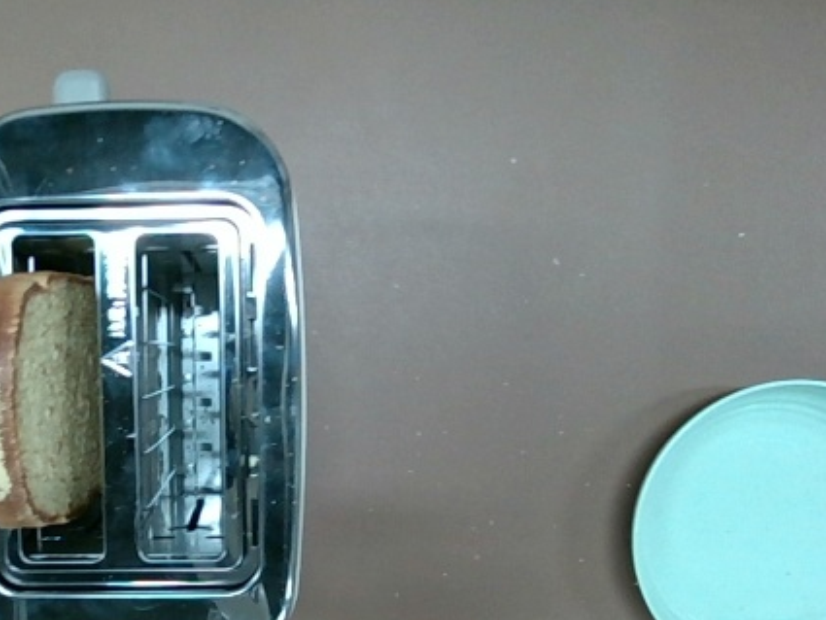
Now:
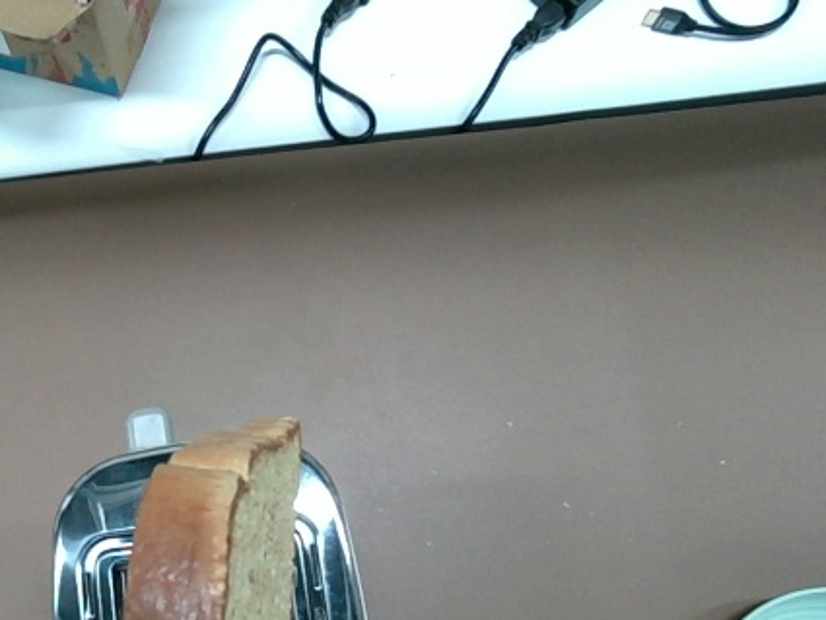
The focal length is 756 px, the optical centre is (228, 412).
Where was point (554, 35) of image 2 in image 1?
out of view
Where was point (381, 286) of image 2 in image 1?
out of view
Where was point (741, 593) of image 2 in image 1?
[721, 378]
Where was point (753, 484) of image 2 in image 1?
[767, 263]
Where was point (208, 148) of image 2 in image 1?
out of view
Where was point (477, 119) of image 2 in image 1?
out of view
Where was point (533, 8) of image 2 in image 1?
out of view
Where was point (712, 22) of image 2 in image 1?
out of view
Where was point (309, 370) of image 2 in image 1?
[292, 67]
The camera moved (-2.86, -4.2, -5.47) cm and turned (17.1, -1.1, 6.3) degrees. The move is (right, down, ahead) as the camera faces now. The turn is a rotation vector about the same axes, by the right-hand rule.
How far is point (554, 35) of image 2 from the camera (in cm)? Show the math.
In image 1: out of view, so can't triangulate
Depth by eye ≈ 63.9 cm
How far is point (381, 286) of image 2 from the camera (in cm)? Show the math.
In image 1: out of view, so can't triangulate
Depth by eye ≈ 59.4 cm
